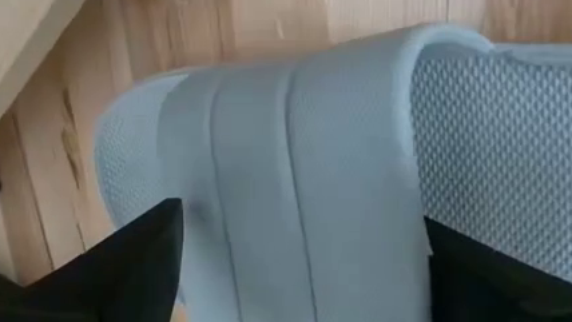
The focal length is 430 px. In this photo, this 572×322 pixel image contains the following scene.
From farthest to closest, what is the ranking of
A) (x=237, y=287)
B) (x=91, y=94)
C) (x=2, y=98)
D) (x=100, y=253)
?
(x=91, y=94) > (x=2, y=98) > (x=237, y=287) > (x=100, y=253)

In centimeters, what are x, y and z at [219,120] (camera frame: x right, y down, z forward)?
(-1.7, -1.1, 11.2)

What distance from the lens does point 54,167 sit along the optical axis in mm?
218

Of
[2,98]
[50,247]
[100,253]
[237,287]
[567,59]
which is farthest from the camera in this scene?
[50,247]

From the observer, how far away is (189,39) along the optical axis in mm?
162

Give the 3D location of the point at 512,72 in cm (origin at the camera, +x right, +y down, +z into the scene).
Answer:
(4.9, -2.0, 10.0)

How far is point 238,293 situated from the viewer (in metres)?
0.123

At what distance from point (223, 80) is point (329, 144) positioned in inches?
1.53

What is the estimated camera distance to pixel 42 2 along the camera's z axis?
0.420 feet

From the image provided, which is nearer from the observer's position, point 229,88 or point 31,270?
point 229,88

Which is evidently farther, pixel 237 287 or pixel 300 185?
pixel 237 287

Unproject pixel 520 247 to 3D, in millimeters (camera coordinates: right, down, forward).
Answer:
(55, 20, 109)

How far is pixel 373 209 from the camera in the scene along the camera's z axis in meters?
0.091

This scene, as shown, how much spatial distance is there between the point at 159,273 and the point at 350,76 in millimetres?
55

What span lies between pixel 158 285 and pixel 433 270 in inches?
1.98

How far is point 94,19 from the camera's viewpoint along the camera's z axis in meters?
0.180

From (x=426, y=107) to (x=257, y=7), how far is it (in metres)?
0.070

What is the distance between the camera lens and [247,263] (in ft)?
0.384

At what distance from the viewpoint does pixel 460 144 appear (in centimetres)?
10.9

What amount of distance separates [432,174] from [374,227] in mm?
31

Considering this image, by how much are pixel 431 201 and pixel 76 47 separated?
0.540 ft

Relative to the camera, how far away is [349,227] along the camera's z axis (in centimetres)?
9.5

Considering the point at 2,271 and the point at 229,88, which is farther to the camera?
the point at 2,271
